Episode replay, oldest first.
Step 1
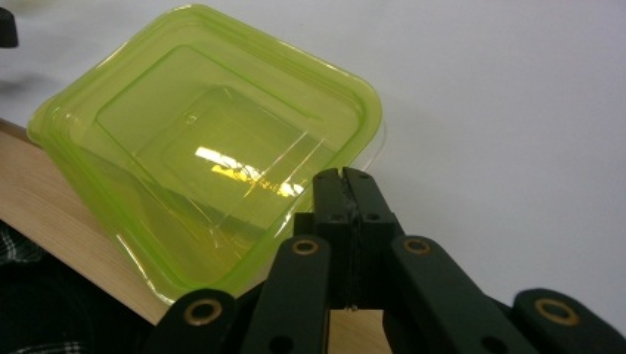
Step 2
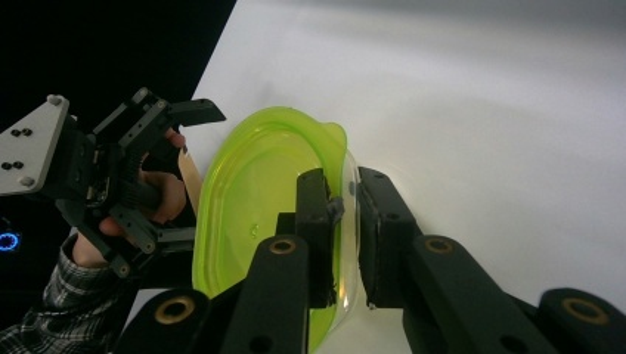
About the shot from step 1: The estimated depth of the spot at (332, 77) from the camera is 20.6 centimeters.
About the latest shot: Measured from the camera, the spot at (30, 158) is 19.1 centimeters away.
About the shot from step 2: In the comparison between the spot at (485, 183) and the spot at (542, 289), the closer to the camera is the spot at (542, 289).
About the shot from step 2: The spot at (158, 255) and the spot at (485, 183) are 20.6 centimeters apart.
